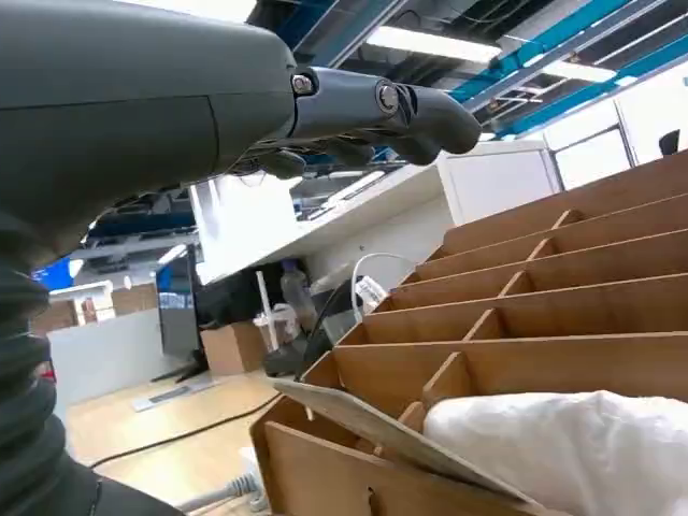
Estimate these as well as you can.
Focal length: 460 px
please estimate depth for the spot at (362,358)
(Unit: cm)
22.3 cm.
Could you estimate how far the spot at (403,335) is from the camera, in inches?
9.1 in.
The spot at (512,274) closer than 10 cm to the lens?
No.
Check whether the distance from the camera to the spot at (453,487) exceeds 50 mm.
Yes.
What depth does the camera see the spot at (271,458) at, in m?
0.216 m.
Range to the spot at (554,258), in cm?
18.0 cm.
